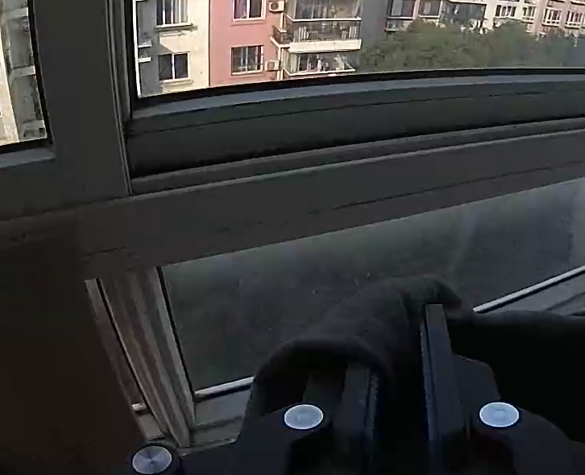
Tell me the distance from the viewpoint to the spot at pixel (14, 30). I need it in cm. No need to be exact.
Around 31 cm.
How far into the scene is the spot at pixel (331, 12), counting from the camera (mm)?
It's about 421 mm away.
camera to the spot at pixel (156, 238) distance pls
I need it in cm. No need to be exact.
Roughly 42 cm from the viewpoint.
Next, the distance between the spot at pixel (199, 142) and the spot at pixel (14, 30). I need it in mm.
It comes to 185 mm.
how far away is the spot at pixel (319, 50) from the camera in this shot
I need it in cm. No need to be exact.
Somewhere near 44 cm.
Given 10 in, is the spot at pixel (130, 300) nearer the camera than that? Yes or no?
no
